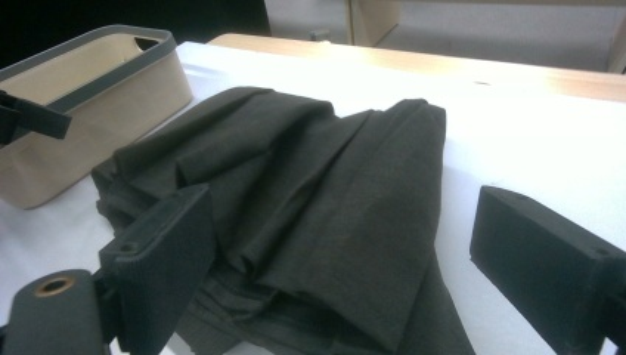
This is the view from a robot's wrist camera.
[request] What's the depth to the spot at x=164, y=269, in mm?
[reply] Roughly 68 mm
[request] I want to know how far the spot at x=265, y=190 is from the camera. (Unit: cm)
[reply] Roughly 23.9 cm
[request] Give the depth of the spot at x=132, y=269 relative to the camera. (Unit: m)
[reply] Roughly 0.060 m
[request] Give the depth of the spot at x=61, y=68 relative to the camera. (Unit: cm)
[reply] Roughly 45.6 cm
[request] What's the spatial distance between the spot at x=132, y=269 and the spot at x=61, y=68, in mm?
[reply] Roughly 541 mm
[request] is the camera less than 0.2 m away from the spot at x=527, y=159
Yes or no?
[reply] No
